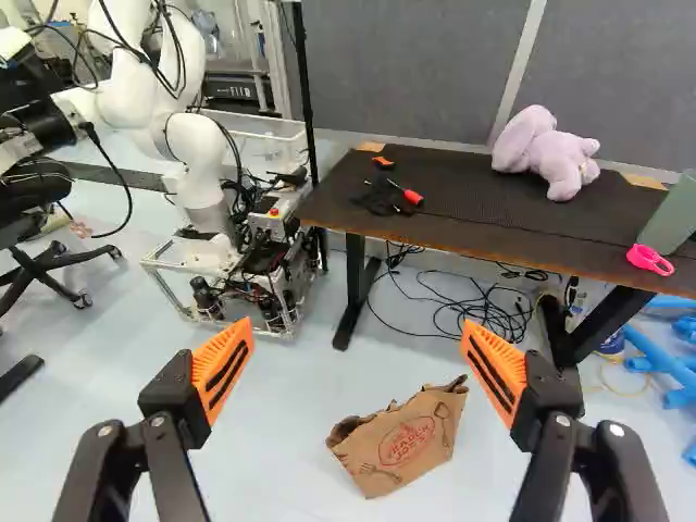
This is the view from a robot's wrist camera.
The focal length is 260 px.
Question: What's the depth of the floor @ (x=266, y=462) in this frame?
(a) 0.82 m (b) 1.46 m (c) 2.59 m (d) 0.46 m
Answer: a

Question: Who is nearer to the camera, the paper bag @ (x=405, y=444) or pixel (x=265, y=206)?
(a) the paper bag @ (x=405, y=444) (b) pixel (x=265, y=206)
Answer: a

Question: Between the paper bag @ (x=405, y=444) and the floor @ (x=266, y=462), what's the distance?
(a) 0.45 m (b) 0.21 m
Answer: a

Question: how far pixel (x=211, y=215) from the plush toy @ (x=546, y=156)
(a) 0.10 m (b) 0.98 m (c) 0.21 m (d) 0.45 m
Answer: b

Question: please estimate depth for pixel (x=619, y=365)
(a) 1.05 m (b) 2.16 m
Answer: a

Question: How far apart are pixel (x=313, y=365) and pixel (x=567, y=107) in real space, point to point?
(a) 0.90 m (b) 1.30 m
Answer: b

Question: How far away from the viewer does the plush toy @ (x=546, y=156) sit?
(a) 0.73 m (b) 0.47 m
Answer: a

